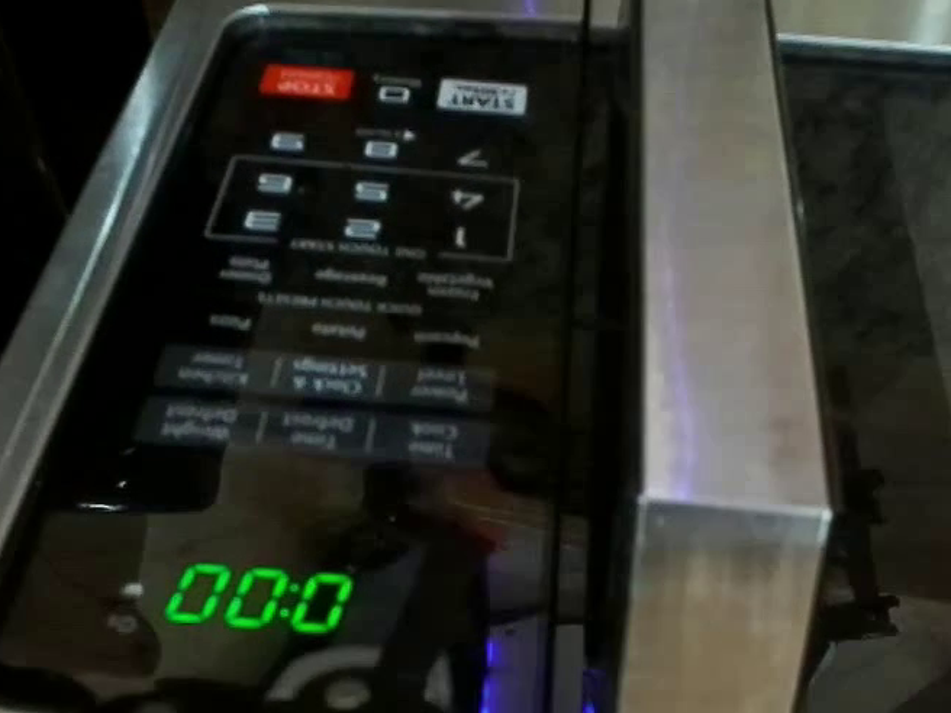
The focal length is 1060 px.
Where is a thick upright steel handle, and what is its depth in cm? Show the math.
Position in the image: (727, 281)
Endpoints: (640, 364), (814, 369)
Size in pixels = √((814 - 640)² + (369 - 364)²) = 174 px
Actual size ≈ 2.3 cm
Depth = focal length · actual size / size in pixels = 1060 · 2.3 / 174 = 14.0 cm
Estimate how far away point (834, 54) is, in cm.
26.2
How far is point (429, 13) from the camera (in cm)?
25.3
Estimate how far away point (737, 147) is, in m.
0.17
